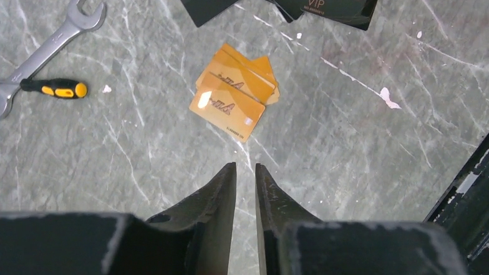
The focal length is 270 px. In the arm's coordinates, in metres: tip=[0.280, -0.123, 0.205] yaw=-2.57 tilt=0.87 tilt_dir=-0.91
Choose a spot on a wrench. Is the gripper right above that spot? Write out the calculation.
Wrench: pixel (42, 50)
Going straight down, the gripper lands at: (266, 148)
Error right in the image ≈ -0.301 m
Error up in the image ≈ 0.127 m
Image right, in the arm's axes = (cos(yaw), sin(yaw)) = (cos(-2.57), sin(-2.57)) = (-0.841, -0.541)
Image up, in the arm's axes = (-sin(yaw), cos(yaw)) = (0.541, -0.841)
Move = error right * image right + error up * image up = -0.301 * (-0.841, -0.541) + 0.127 * (0.541, -0.841) = (0.322, 0.056) m
New position = tip + move = (0.280, -0.123) + (0.322, 0.056) = (0.602, -0.067) m
Length of the move = sqrt(0.322^2 + 0.056^2) = 0.327 m
Lined up (within 0.02 m)? 0.327 >= 0.02, so no
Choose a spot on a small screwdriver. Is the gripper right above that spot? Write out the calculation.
Small screwdriver: pixel (55, 88)
Going straight down, the gripper lands at: (266, 148)
Error right in the image ≈ -0.267 m
Error up in the image ≈ 0.073 m
Image right, in the arm's axes = (cos(yaw), sin(yaw)) = (cos(-2.57), sin(-2.57)) = (-0.841, -0.541)
Image up, in the arm's axes = (-sin(yaw), cos(yaw)) = (0.541, -0.841)
Move = error right * image right + error up * image up = -0.267 * (-0.841, -0.541) + 0.073 * (0.541, -0.841) = (0.264, 0.083) m
New position = tip + move = (0.280, -0.123) + (0.264, 0.083) = (0.544, -0.040) m
Length of the move = sqrt(0.264^2 + 0.083^2) = 0.277 m
Lined up (within 0.02 m)? 0.277 >= 0.02, so no
